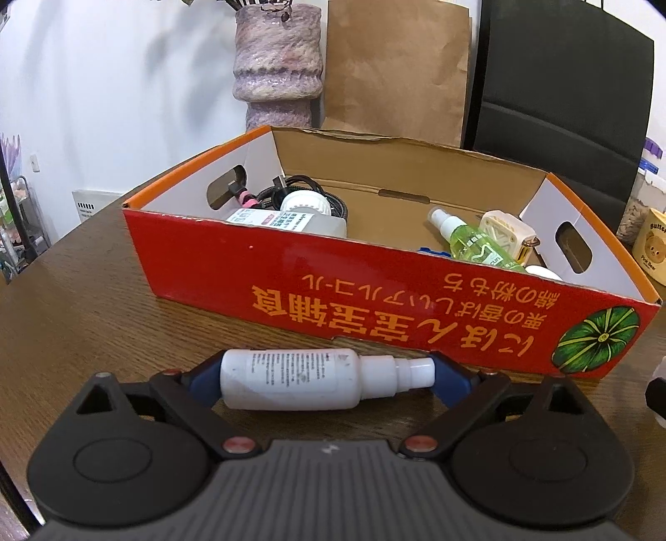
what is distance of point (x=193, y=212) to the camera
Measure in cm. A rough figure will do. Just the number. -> 21
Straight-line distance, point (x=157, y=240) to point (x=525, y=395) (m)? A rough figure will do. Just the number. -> 0.19
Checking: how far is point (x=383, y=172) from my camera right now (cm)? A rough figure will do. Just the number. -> 33
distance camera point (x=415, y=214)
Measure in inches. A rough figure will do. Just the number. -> 12
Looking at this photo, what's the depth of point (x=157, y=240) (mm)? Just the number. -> 155
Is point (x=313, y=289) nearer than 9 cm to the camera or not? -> no
